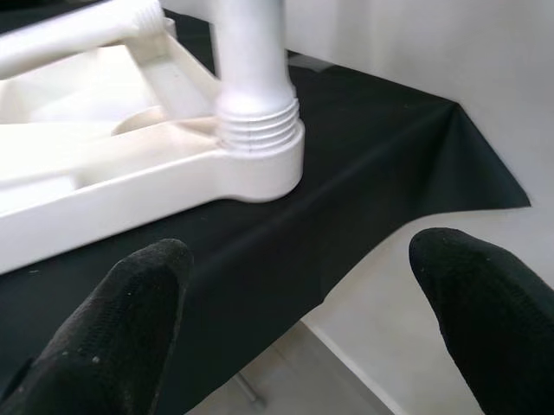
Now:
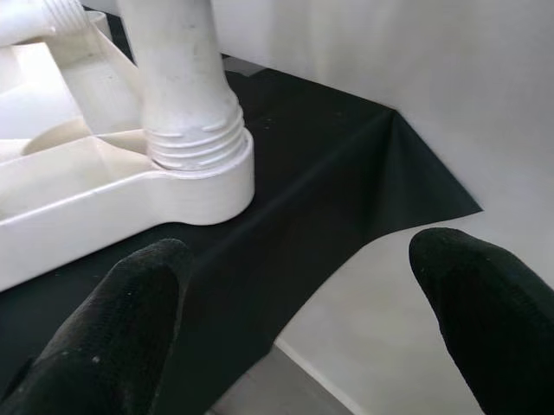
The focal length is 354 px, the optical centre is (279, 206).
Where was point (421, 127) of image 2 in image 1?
[479, 120]
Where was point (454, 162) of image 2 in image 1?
[511, 153]
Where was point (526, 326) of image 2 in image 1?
on the gripper
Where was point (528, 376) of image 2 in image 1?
on the gripper
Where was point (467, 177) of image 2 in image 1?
[523, 168]
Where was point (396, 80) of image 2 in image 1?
[457, 76]
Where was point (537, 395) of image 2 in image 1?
on the gripper
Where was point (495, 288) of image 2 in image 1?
on the gripper
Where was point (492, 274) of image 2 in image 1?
on the gripper
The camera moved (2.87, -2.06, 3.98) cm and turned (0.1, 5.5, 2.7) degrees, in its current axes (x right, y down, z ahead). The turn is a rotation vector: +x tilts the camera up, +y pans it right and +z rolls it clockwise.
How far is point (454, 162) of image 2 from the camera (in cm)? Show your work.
Same point in image 1: (511, 153)
Lens distortion: small
Corrected for the turn = (511, 153) rotated by (-0.1, -5.5, -2.7) degrees = (463, 147)
Disparity in y = 147 - 162 = -15 px
Pixels from centre = 147 - 206 = -59 px
Depth = (focal length · move down - pixels from centre · move ahead) / disparity = (354 · (-2.06) - (-59) · 3.98) / (-15) = (-729.24 - (-234.82)) / (-15) = -494.42 / (-15) = 33.0 cm
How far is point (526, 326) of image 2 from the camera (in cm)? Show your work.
Same point in image 1: it moves with the camera, so can't triangulate
Depth ≈ 6.2 cm
